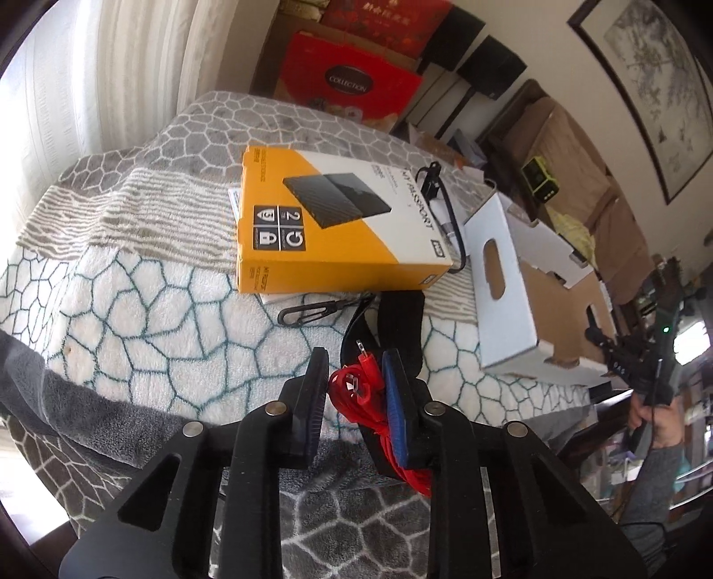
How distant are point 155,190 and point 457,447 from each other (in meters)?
0.25

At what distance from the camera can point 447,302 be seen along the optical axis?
0.23 m

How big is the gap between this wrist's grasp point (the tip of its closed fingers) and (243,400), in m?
0.07

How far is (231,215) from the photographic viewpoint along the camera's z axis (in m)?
0.19

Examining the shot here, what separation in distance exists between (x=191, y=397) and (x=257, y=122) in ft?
0.91

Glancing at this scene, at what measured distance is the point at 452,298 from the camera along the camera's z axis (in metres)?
0.24

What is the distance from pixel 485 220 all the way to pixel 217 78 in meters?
0.40

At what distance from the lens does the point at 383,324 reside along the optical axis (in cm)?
18.7

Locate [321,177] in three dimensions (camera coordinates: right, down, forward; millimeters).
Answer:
(-22, -75, 176)

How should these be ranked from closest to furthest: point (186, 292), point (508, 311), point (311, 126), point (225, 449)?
point (225, 449) < point (186, 292) < point (508, 311) < point (311, 126)

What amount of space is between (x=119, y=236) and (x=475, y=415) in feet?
0.98

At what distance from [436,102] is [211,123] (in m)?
0.99

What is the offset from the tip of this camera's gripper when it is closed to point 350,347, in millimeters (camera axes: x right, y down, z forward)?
(-1, 1, 34)

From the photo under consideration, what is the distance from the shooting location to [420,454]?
0.213 feet

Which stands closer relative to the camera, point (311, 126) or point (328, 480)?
point (328, 480)

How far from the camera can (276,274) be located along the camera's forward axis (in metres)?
0.15

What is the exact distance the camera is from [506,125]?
2.924ft

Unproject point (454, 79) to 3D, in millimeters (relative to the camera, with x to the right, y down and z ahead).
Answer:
(388, -800, 781)

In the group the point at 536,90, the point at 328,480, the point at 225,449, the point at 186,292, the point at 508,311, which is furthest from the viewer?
the point at 536,90

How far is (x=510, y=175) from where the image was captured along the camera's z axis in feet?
2.44

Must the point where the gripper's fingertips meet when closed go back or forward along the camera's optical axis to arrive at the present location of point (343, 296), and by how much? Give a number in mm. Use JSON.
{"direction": "forward", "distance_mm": 62}

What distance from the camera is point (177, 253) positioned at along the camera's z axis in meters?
0.16

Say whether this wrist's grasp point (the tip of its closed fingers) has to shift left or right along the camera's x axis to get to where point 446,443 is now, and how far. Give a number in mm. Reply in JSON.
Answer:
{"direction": "right", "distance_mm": 25}

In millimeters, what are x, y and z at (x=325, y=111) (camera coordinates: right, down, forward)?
(-69, -439, 583)

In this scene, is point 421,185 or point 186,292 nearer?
point 186,292

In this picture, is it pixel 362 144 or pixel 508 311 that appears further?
pixel 362 144

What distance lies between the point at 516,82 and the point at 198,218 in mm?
1288
